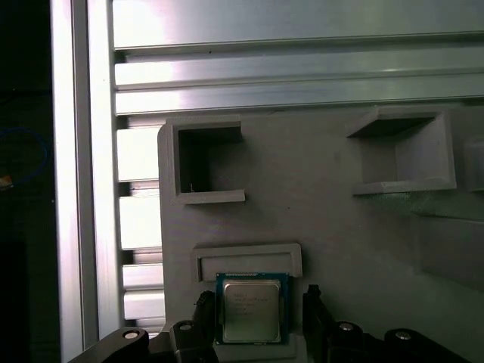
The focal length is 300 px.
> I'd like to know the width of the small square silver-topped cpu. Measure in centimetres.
2.8 cm
